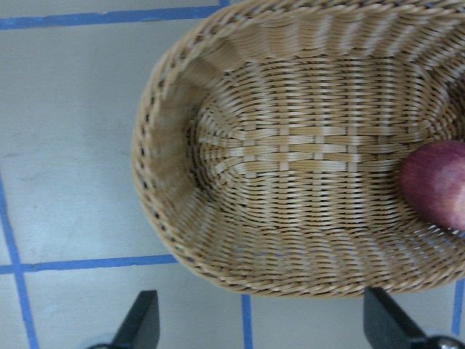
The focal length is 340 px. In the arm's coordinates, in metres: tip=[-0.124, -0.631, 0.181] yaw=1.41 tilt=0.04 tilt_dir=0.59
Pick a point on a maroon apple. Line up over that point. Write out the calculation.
Maroon apple: at (433, 170)
Going straight down, the gripper lands at: (241, 207)
Error right in the picture ~ 0.161 m
Error up in the picture ~ 0.039 m
Picture right, in the arm's axes = (cos(yaw), sin(yaw)) = (cos(1.41), sin(1.41)) = (0.160, 0.987)
Picture up, in the arm's axes = (-sin(yaw), cos(yaw)) = (-0.987, 0.160)
Move = error right * picture right + error up * picture up = 0.161 * (0.160, 0.987) + 0.039 * (-0.987, 0.160) = (-0.013, 0.165) m
New position = tip + move = (-0.124, -0.631) + (-0.013, 0.165) = (-0.137, -0.466) m
Distance to move = sqrt((-0.013)**2 + 0.165**2) = 0.166 m
Already lined up (within 0.02 m)? 0.166 >= 0.02, so no
